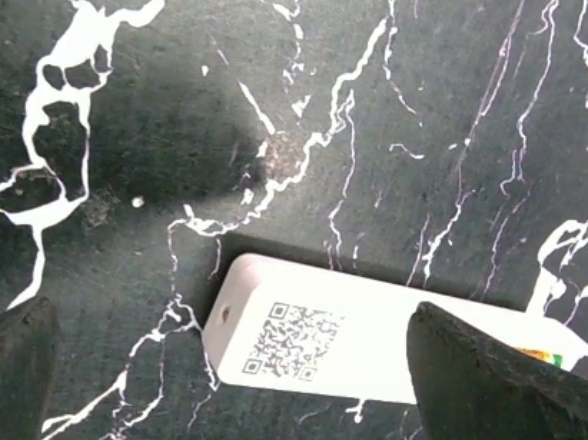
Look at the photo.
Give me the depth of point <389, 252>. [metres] 0.210 metres.
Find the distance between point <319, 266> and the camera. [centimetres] Roughly 20.0 centimetres from the viewpoint.
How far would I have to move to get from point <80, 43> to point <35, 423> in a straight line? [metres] Approximately 0.087 metres.
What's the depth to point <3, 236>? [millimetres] 154 millimetres.
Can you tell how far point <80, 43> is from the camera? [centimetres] About 14.3 centimetres from the camera.
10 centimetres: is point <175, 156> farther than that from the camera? yes
